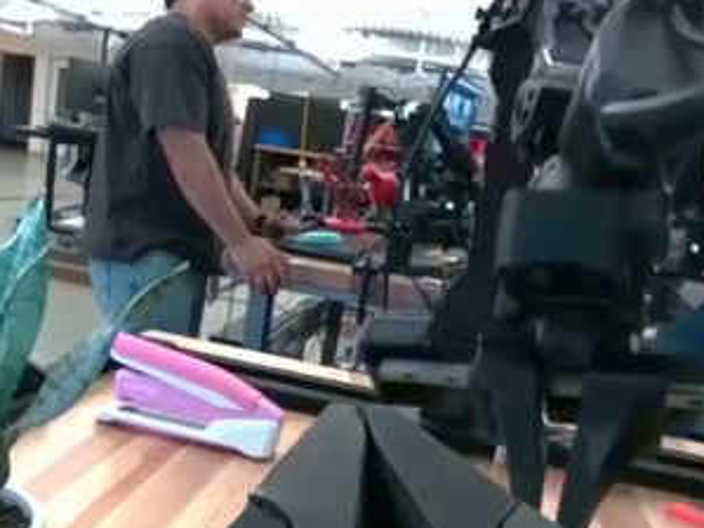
From this vantage point, how far off is the spot at column 173, row 441 in meters?
About 0.64m.
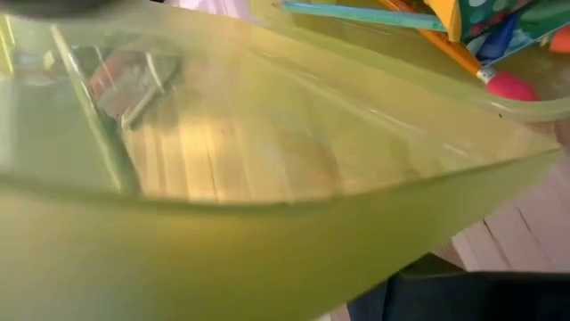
From this vantage point, how far off is the spot at column 551, row 279 in meters?
About 0.04m.
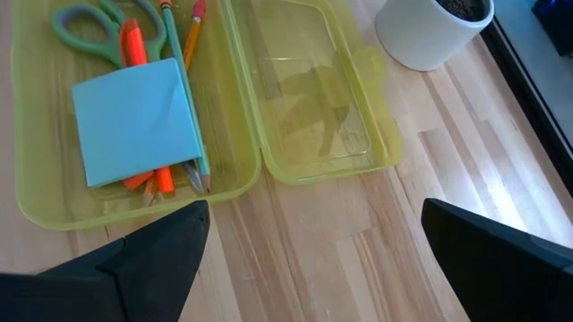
From this vantage point, how far off is the spot at column 31, row 146 in meters?
About 0.20m.
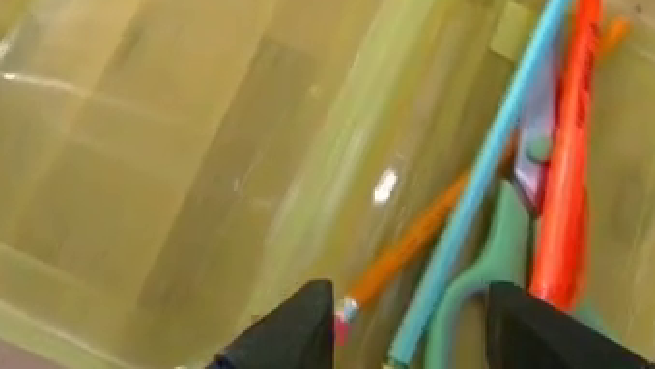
From this vantage point, how far off is the spot at column 205, row 250 in meters?
About 0.21m.
